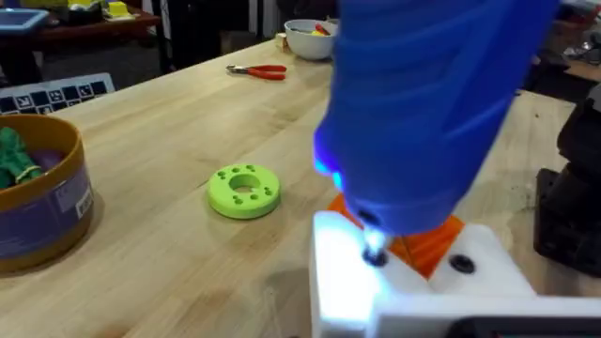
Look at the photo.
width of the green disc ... 84 mm
